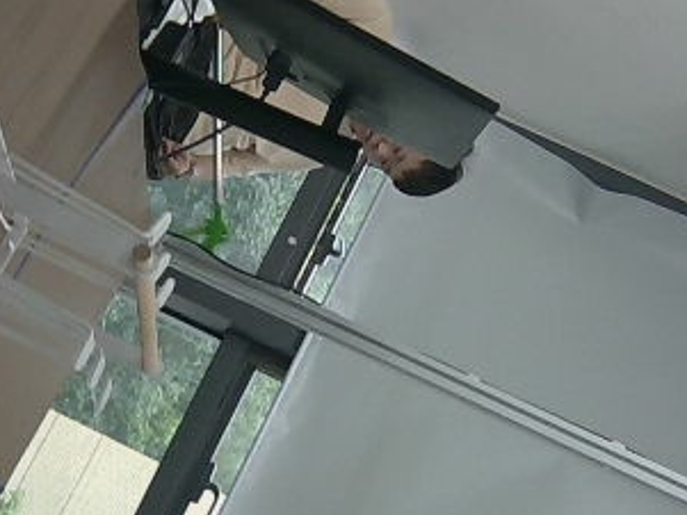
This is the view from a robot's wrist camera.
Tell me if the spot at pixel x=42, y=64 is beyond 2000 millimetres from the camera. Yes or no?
no
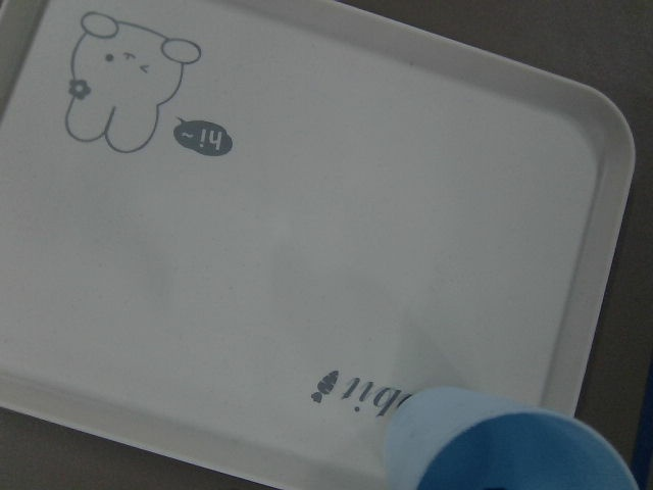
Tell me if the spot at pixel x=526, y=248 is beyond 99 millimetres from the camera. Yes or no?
yes
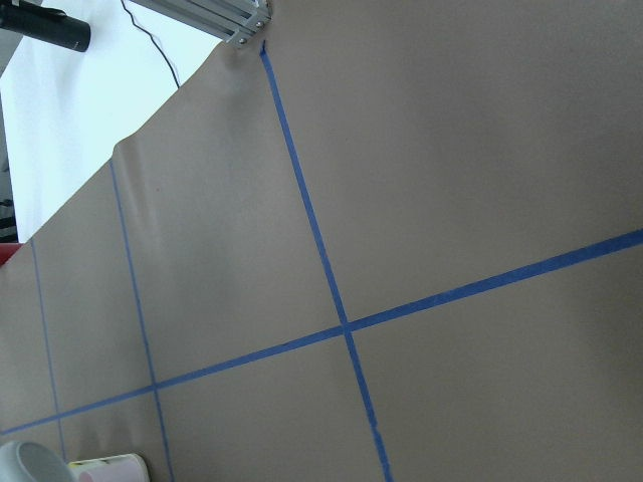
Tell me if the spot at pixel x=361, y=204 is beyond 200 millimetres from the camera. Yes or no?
yes
